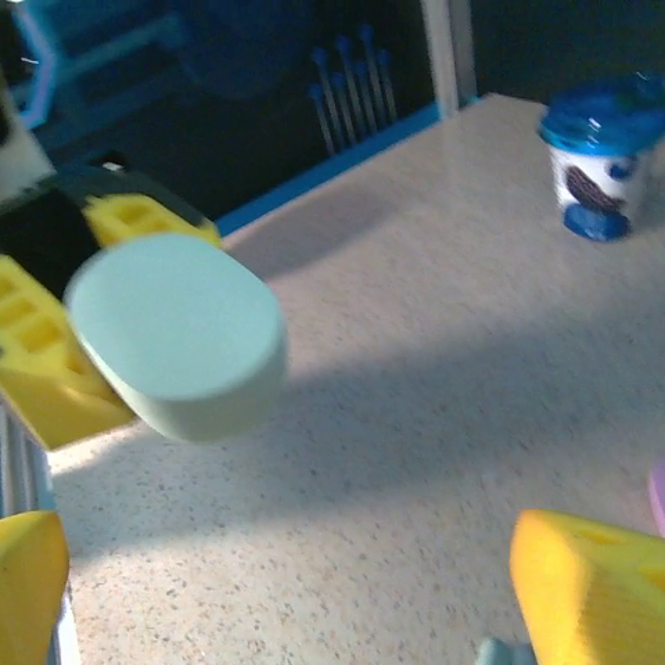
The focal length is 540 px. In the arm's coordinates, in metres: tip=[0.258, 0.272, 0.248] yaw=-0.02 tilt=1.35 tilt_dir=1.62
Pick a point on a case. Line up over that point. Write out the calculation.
Case: at (180, 333)
Going straight down, the gripper lands: below the picture
Error right in the picture ≈ -0.020 m
Error up in the picture ≈ 0.046 m
Picture right, in the arm's axes = (cos(yaw), sin(yaw)) = (cos(-0.02), sin(-0.02)) = (1.000, -0.020)
Picture up, in the arm's axes = (-sin(yaw), cos(yaw)) = (0.020, 1.000)
Move = error right × picture right + error up × picture up = -0.020 × (1.000, -0.020) + 0.046 × (0.020, 1.000) = (-0.019, 0.046) m
New position = tip + move = (0.258, 0.272) + (-0.019, 0.046) = (0.239, 0.318) m
Distance to move = √((-0.019)² + 0.046²) = 0.050 m
Lined up to begin with (within 0.02 m)? 0.050 ≥ 0.02, so no
